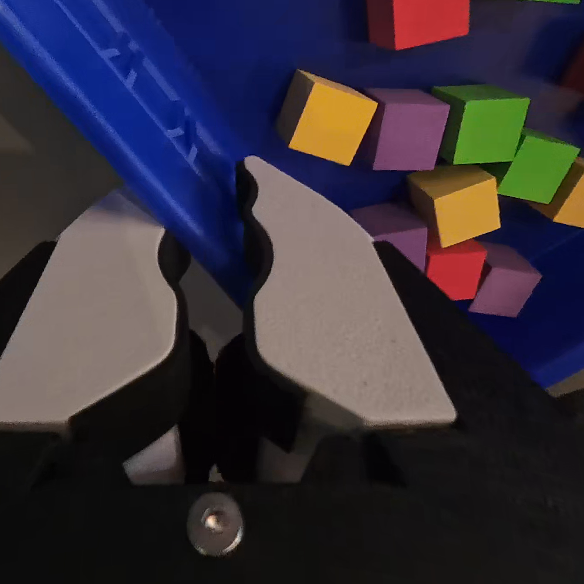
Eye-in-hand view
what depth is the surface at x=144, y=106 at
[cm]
10.0 cm
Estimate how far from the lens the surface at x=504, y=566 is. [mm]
56 mm
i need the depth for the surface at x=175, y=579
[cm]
5.1 cm
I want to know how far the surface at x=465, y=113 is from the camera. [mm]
170 mm
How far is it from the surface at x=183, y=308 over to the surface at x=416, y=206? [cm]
14.6 cm
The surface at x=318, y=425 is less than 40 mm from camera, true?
no
